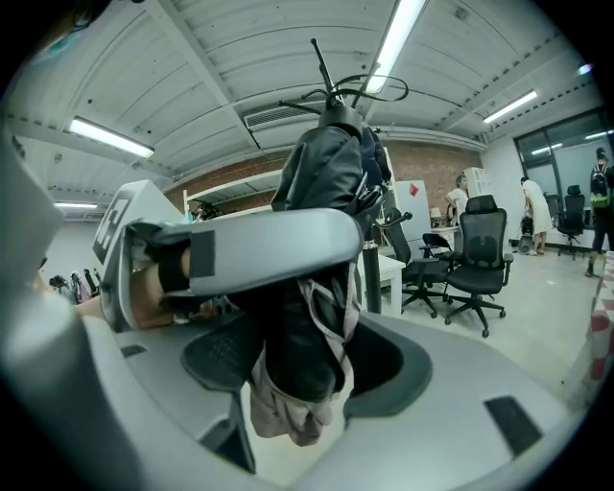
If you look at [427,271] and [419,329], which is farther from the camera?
[427,271]

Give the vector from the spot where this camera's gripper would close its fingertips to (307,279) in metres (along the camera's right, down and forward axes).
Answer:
(0.009, -0.029, -0.017)

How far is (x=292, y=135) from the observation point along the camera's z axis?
201.2 cm

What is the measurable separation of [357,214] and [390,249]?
6.886ft

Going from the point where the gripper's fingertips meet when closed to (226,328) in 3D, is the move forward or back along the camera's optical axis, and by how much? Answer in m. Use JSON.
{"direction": "back", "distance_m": 0.036}

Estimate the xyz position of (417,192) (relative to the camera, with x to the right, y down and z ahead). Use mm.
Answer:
(1594, -689, 1683)

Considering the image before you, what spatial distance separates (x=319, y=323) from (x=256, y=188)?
2.401 meters

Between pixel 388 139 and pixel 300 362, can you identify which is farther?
pixel 388 139

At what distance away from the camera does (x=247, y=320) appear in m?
0.093

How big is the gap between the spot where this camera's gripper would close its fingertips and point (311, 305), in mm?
25

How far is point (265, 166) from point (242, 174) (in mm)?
443

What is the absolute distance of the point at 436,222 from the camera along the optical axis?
2.124m

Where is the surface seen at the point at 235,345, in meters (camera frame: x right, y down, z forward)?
(-0.045, 0.068, 0.077)

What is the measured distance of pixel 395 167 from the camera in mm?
2261

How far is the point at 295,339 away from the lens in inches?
3.57

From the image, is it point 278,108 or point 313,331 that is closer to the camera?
point 313,331

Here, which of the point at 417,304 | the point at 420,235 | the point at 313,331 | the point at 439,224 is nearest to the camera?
the point at 313,331

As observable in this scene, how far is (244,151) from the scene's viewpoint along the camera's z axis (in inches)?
91.19

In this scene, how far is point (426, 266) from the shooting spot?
1.105 meters

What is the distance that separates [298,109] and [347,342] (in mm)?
2288

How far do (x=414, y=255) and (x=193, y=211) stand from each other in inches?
129.94

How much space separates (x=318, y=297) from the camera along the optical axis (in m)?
0.088

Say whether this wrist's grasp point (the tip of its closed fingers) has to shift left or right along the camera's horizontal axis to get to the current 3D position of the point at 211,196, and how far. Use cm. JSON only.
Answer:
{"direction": "left", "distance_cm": 141.6}

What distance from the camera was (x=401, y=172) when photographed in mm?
2261

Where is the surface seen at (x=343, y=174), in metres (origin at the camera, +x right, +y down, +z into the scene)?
(0.028, -0.049, 0.098)

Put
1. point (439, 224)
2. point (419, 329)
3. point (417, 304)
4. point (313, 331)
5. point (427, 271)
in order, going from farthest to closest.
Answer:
1. point (439, 224)
2. point (417, 304)
3. point (427, 271)
4. point (313, 331)
5. point (419, 329)

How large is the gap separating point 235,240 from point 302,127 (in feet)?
8.054
